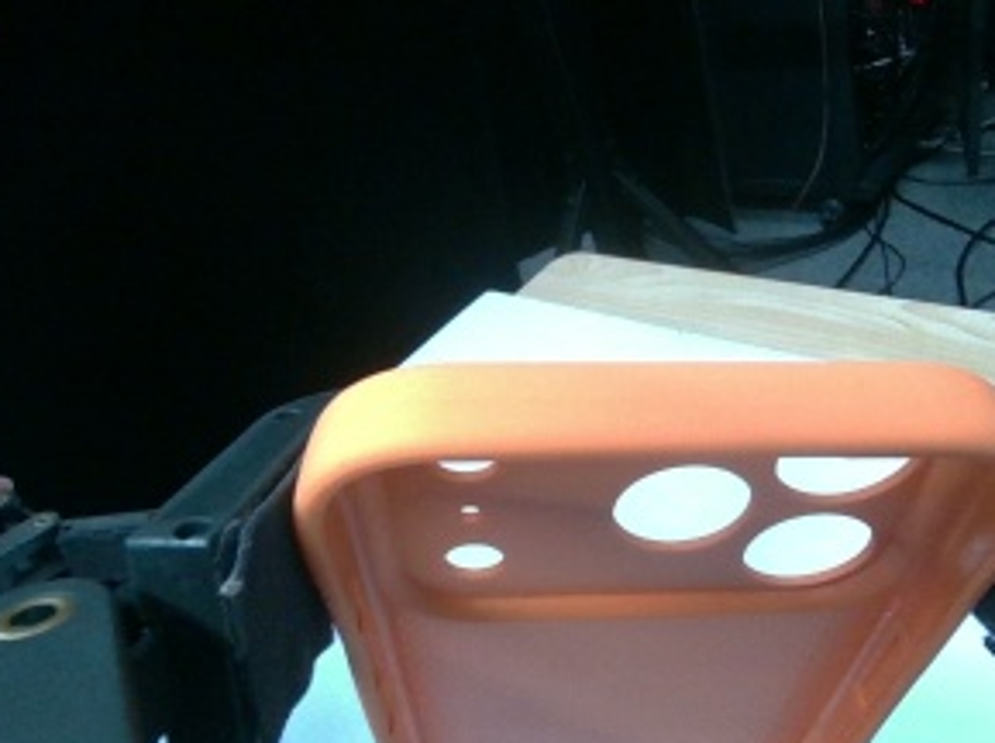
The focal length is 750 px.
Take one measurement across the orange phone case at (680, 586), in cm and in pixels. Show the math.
True span ≈ 7.0 cm
Endpoints: (318, 586), (986, 586)
Span in pixels = 986 − 318 = 668 px
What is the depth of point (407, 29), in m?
1.23
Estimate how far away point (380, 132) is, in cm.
122.1
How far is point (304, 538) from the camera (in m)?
0.07
